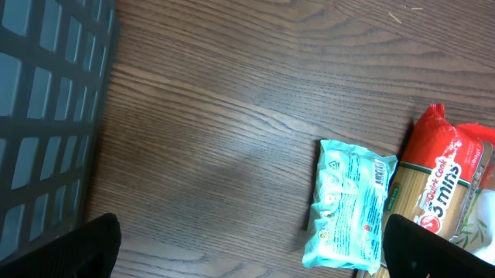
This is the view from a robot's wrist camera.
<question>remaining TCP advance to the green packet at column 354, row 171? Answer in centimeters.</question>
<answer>The forward distance from the fingertips along the gripper's axis to the green packet at column 354, row 171 is 14.2 cm.</answer>
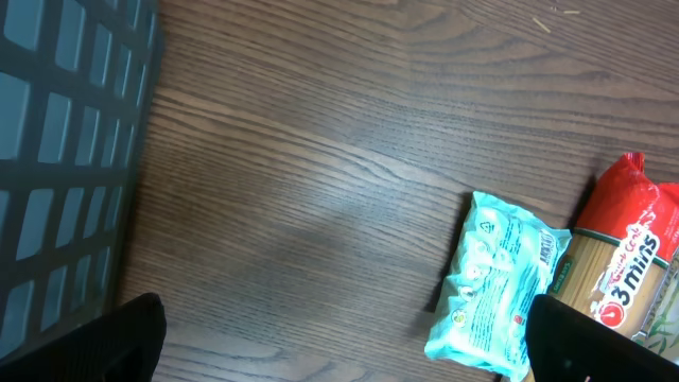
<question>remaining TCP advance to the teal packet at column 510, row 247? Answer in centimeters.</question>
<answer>The forward distance from the fingertips along the gripper's axis to the teal packet at column 510, row 247 is 13.6 cm.</answer>
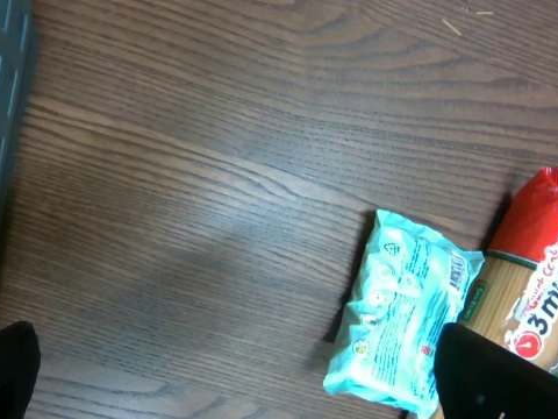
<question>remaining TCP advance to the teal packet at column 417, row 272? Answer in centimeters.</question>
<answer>The forward distance from the fingertips along the gripper's axis to the teal packet at column 417, row 272 is 13.5 cm.</answer>
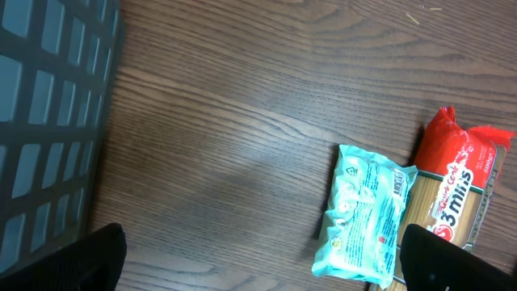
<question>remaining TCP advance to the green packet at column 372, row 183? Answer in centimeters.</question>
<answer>The forward distance from the fingertips along the gripper's axis to the green packet at column 372, row 183 is 13.9 cm.</answer>
